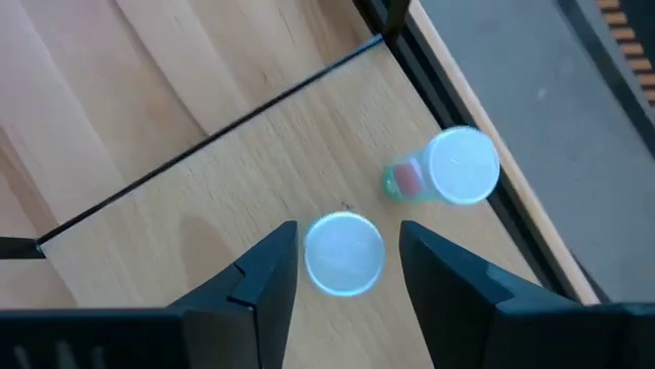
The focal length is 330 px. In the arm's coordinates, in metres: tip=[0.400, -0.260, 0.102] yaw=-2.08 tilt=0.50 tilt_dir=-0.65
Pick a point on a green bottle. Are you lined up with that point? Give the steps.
Green bottle: pixel (462, 167)
Spot straight below the gripper: (359, 242)
Offset right in the image ≈ 0.036 m
Offset up in the image ≈ 0.025 m
Image right, in the arm's axes = (cos(yaw), sin(yaw)) = (cos(-2.08), sin(-2.08)) = (-0.487, -0.873)
Image up, in the arm's axes = (-sin(yaw), cos(yaw)) = (0.873, -0.487)
Move = offset right · image right + offset up · image up = 0.036 · (-0.487, -0.873) + 0.025 · (0.873, -0.487) = (0.004, -0.044) m
New position = tip + move = (0.400, -0.260) + (0.004, -0.044) = (0.404, -0.304) m
Length of the move = √(0.004² + (-0.044)²) = 0.044 m
Lined up (within 0.02 m)? 0.044 ≥ 0.02, so no
